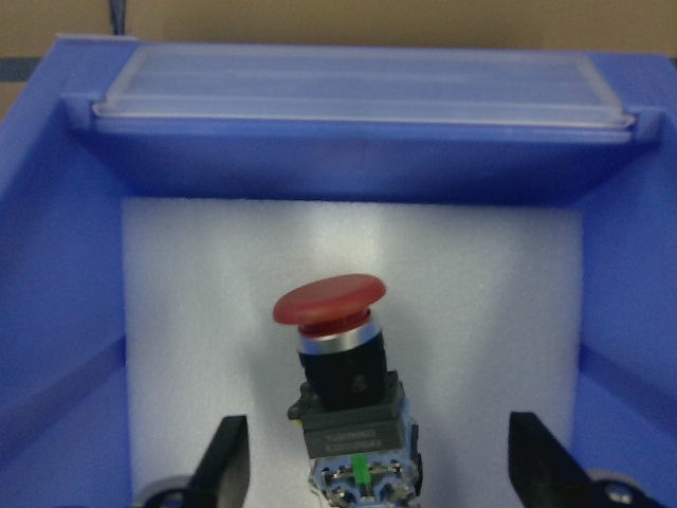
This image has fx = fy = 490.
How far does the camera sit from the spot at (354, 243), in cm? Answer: 18.8 centimetres
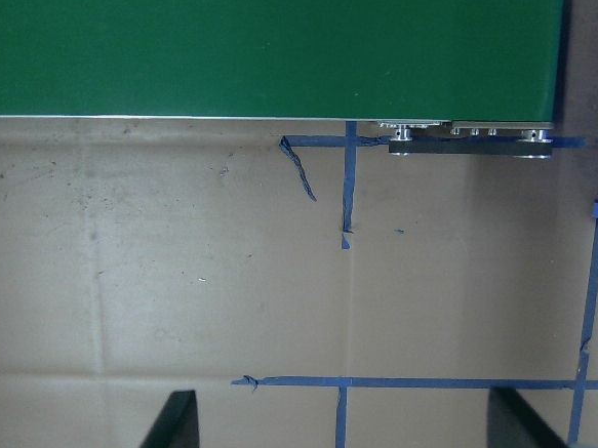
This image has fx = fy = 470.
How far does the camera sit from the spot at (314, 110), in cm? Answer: 36.5 centimetres
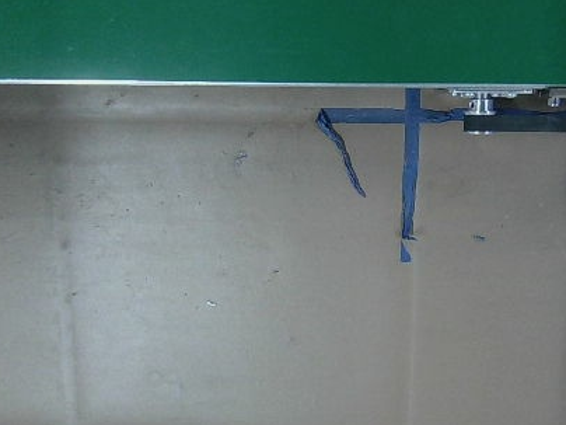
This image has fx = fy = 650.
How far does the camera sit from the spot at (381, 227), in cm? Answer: 45.1 centimetres
